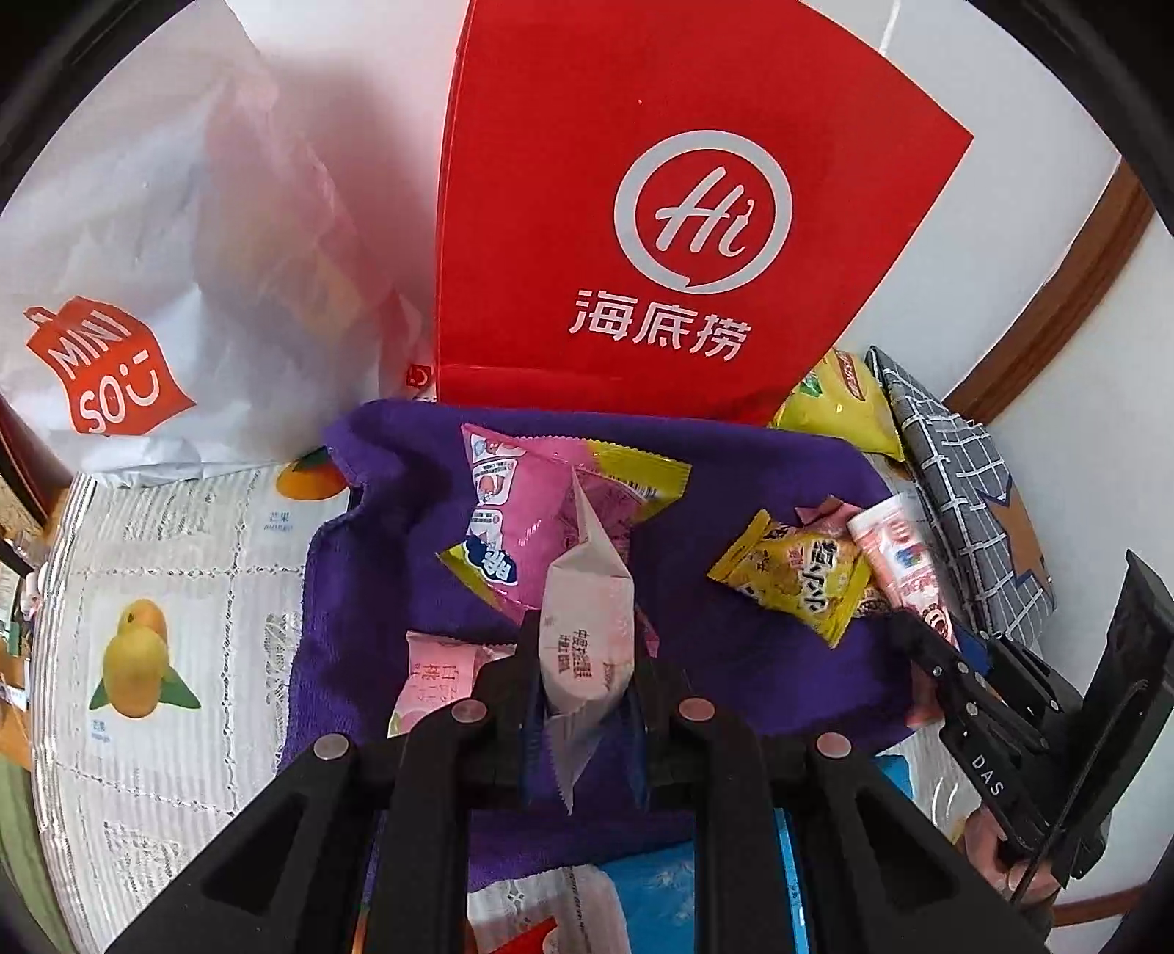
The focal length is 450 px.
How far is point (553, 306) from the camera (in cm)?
19.7
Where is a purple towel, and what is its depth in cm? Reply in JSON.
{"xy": [734, 661], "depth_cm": 21.5}
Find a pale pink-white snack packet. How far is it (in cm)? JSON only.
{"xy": [587, 624], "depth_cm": 9.5}
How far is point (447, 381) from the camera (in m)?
0.227
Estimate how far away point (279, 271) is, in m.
0.132
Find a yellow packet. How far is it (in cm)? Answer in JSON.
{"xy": [800, 580], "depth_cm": 21.2}
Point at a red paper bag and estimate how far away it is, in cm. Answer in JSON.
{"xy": [660, 221], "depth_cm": 16.2}
